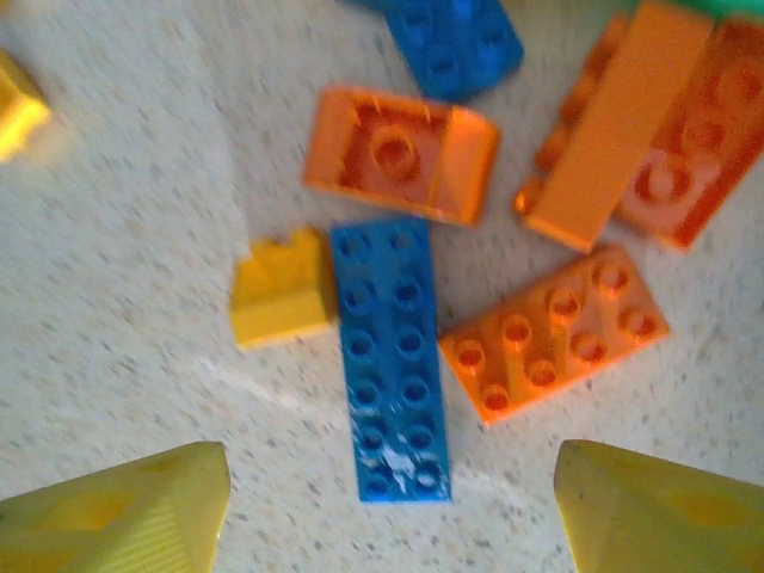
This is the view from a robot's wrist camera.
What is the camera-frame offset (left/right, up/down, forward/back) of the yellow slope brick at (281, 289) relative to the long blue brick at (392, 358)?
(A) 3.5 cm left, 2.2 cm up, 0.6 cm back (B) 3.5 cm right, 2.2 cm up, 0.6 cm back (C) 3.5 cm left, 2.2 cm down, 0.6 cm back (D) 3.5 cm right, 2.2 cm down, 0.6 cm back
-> A
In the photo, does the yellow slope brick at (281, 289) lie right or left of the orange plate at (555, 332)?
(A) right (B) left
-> B
